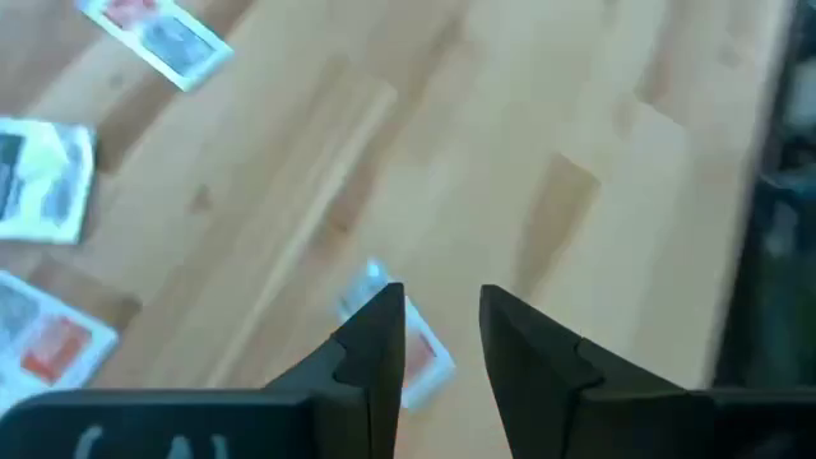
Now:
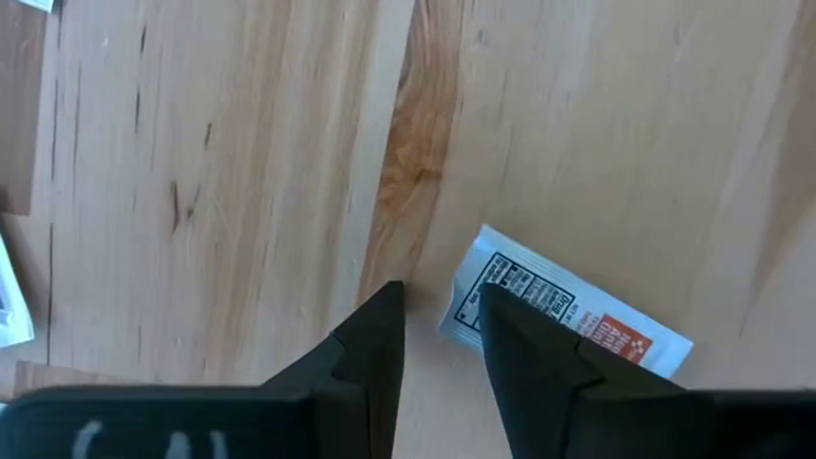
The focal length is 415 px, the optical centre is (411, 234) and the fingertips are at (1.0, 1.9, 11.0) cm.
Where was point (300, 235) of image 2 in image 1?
[263, 241]
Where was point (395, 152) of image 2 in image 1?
[329, 213]
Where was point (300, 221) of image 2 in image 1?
[266, 234]
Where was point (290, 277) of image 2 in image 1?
[248, 262]
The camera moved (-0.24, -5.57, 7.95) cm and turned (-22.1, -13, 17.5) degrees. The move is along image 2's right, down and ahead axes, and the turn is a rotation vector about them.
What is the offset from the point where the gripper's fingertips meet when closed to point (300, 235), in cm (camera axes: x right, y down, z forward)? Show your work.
In image 1: (263, 241)
Lens distortion: small
Corrected for the turn = (263, 241) rotated by (22.1, 13, -17.5) degrees = (342, 111)
Parallax in y = 111 - 235 = -124 px
Pixels from centre = 111 - 234 = -123 px
Depth = (focal length * move down - pixels from centre * move ahead) / parallax = (415 * (-5.57) - (-123) * 7.95) / (-124) = (-2311.55 - (-977.85)) / (-124) = -1333.7 / (-124) = 10.8 cm
Right of the camera = (x - centre x) * depth / focal length = (300 - 411) * 10.8 / 415 = -2.9 cm
Down from the camera = (y - centre y) * depth / focal length = (235 - 234) * 10.8 / 415 = 0.0 cm
From the fingertips = (right, down, depth) - fingertips = (-2.9, 0.0, 10.8) - (1.0, 1.9, 11.0) = (-3.9, -1.9, -0.2) cm
Would the fingertips close on that exact spot? no
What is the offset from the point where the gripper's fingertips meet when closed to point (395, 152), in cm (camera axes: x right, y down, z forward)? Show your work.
In image 1: (329, 213)
Lens distortion: small
Corrected for the turn = (329, 213) rotated by (22.1, 13, -17.5) degrees = (392, 59)
Parallax in y = 59 - 152 = -93 px
Pixels from centre = 59 - 234 = -175 px
Depth = (focal length * move down - pixels from centre * move ahead) / parallax = (415 * (-5.57) - (-175) * 7.95) / (-93) = (-2311.55 - (-1391.25)) / (-93) = -920.3 / (-93) = 9.9 cm
Right of the camera = (x - centre x) * depth / focal length = (395 - 411) * 9.9 / 415 = -0.4 cm
Down from the camera = (y - centre y) * depth / focal length = (152 - 234) * 9.9 / 415 = -2.0 cm
From the fingertips = (right, down, depth) - fingertips = (-0.4, -2.0, 9.9) - (1.0, 1.9, 11.0) = (-1.4, -3.9, -1.1) cm
Would the fingertips close on that exact spot? no
